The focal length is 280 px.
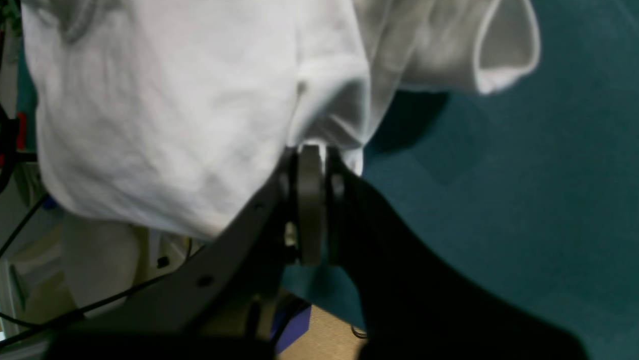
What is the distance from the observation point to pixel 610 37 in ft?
0.28

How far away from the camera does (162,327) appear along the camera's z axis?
0.05 meters

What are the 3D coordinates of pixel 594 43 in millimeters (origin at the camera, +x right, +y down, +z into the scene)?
(87, -43, 87)

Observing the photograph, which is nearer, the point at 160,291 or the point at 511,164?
the point at 160,291

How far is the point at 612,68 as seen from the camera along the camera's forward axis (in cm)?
8.5

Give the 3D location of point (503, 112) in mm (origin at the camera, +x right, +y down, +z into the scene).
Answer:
(69, -26, 105)

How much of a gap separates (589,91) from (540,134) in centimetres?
1.8

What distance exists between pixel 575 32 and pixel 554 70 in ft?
0.04

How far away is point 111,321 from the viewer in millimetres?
49

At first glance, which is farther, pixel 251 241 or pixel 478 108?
pixel 478 108

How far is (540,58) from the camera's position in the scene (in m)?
0.10

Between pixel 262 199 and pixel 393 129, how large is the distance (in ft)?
0.25

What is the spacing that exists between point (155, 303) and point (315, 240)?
0.05 m

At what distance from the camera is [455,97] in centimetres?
11.4

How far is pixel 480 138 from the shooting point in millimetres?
110

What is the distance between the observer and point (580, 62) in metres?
0.09

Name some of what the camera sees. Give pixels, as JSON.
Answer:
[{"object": "T-shirt", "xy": [171, 99]}]
